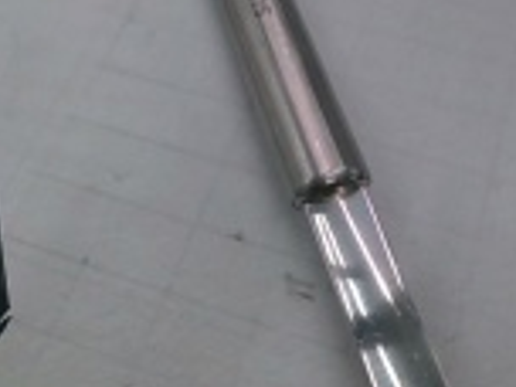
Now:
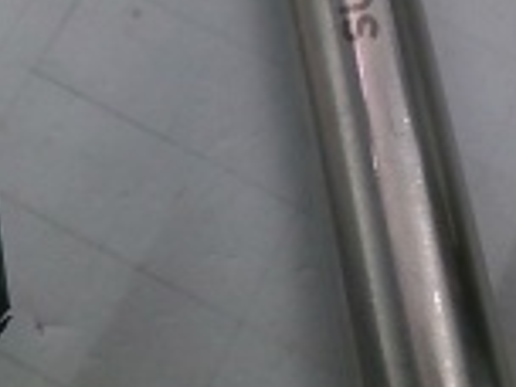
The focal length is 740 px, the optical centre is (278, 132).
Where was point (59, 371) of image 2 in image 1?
[127, 206]
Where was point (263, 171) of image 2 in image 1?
[226, 99]
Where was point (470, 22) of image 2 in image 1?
[329, 17]
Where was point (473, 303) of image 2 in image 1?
[334, 120]
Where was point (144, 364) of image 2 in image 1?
[173, 197]
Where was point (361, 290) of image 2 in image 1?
[278, 126]
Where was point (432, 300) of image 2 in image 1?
[313, 120]
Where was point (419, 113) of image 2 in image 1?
[297, 45]
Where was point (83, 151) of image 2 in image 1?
[128, 103]
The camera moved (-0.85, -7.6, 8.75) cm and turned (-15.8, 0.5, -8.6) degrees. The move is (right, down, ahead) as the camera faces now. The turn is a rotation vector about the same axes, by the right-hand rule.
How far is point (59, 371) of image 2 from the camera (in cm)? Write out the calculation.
Same point in image 1: (127, 206)
Lens distortion: small
Corrected for the turn = (127, 206) rotated by (15.8, -0.5, 8.6) degrees = (124, -24)
Shift in y = -24 - 371 = -395 px
Pixels from centre = -24 - 132 = -156 px
Depth = (focal length * move down - pixels from centre * move ahead) / shift = (740 * (-7.6) - (-156) * 8.75) / (-395) = (-5624 - (-1365)) / (-395) = -4259 / (-395) = 10.8 cm
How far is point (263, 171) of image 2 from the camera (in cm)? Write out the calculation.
Same point in image 1: (226, 99)
Lens distortion: small
Corrected for the turn = (226, 99) rotated by (15.8, -0.5, 8.6) degrees = (238, -121)
Shift in y = -121 - 171 = -292 px
Pixels from centre = -121 - 132 = -253 px
Depth = (focal length * move down - pixels from centre * move ahead) / shift = (740 * (-7.6) - (-253) * 8.75) / (-292) = (-5624 - (-2213.75)) / (-292) = -3410.25 / (-292) = 11.7 cm
